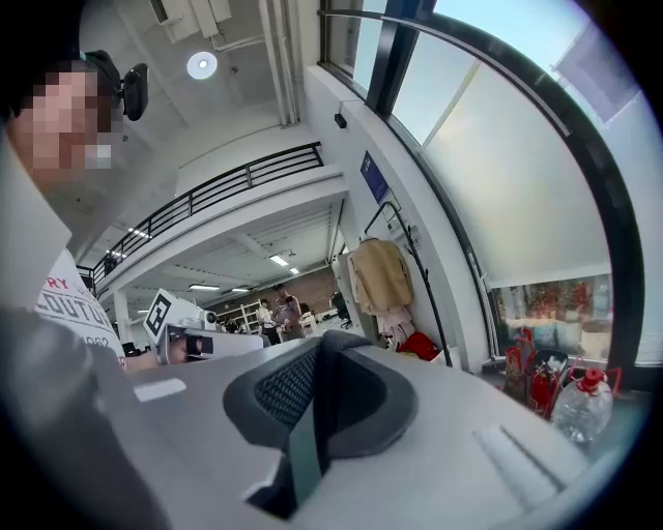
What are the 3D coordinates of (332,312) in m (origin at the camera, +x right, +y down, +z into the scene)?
(0.056, 2.020, 6.136)

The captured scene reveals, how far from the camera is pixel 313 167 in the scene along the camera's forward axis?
256.9cm

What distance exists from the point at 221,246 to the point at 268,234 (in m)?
1.075

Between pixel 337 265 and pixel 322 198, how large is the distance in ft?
3.784

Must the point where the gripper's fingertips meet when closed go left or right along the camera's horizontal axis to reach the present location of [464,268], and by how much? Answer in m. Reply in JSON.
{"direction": "right", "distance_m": 1.020}

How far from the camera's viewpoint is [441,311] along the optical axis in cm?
110.6

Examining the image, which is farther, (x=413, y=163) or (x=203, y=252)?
(x=203, y=252)

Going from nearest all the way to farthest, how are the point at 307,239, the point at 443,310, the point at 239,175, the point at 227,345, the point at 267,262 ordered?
the point at 227,345, the point at 443,310, the point at 239,175, the point at 307,239, the point at 267,262

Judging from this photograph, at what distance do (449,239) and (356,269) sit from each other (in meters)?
0.866

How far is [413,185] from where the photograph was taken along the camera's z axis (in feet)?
3.537

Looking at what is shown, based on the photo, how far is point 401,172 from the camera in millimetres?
1097

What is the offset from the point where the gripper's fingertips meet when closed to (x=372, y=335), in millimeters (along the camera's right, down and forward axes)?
(668, 1119, 2196)

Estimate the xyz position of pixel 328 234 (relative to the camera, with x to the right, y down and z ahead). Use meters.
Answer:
(-0.051, -0.821, 4.601)

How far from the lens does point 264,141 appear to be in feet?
8.919

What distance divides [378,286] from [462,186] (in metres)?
1.109

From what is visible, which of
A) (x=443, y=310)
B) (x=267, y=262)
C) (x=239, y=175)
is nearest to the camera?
(x=443, y=310)

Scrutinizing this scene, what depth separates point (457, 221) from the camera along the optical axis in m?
0.993

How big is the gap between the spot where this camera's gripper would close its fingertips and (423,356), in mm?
1416

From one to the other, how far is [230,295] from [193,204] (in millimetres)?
4706

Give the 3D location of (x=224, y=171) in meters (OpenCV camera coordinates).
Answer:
(-2.128, -1.820, 2.525)

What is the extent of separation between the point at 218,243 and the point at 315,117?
3069mm

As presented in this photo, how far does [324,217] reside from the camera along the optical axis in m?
3.537

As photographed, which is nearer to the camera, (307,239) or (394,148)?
(394,148)

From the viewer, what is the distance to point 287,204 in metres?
2.175

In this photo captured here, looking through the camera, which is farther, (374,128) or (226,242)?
(226,242)

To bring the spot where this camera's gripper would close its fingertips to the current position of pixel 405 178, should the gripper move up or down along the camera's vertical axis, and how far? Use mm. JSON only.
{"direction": "up", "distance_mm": 715}

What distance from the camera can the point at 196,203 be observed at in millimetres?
2368
